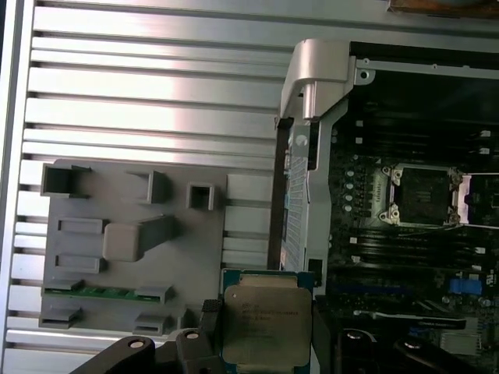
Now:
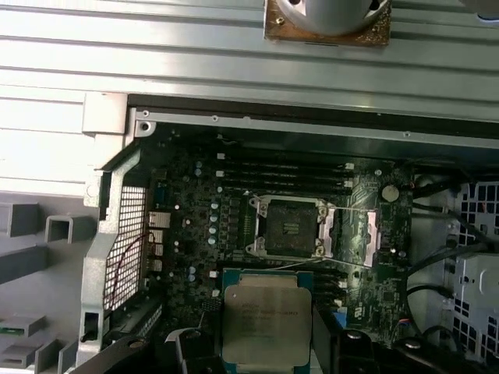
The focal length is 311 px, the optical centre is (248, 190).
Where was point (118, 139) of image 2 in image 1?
[339, 86]
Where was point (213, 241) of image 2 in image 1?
[349, 209]
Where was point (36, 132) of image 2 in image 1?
[159, 102]
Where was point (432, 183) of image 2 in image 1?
out of view
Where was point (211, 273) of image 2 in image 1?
[352, 239]
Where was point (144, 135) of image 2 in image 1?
[363, 83]
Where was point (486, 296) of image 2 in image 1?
out of view
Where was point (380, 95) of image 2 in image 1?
out of view
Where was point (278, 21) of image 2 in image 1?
out of view
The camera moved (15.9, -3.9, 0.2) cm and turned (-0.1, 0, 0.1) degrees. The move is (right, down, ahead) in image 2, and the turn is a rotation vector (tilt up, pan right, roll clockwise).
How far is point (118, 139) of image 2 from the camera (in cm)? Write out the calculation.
Match in image 1: (339, 86)
Lens distortion: small
Without the rotation = (339, 86) rotated by (0.1, 0, -0.1) degrees = (339, 85)
Parallax in x = 339 − 118 = 221 px
Pixels from centre = 339 − 248 = 91 px
Depth = (focal length × move right − pixels from centre × move ahead) ÷ parallax = (311 × 15.9 − 91 × 0.2) ÷ 221 = (4944.9 − 18.2) ÷ 221 = 4926.7 ÷ 221 = 22.3 cm
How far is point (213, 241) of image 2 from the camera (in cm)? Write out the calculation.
Match in image 1: (349, 209)
Lens distortion: small
Without the rotation = (349, 209) rotated by (0.1, 0, -0.1) degrees = (349, 208)
Parallax in x = 349 − 213 = 136 px
Pixels from centre = 349 − 248 = 101 px
Depth = (focal length × move right − pixels from centre × move ahead) ÷ parallax = (311 × 15.9 − 101 × 0.2) ÷ 136 = (4944.9 − 20.2) ÷ 136 = 4924.7 ÷ 136 = 36.2 cm
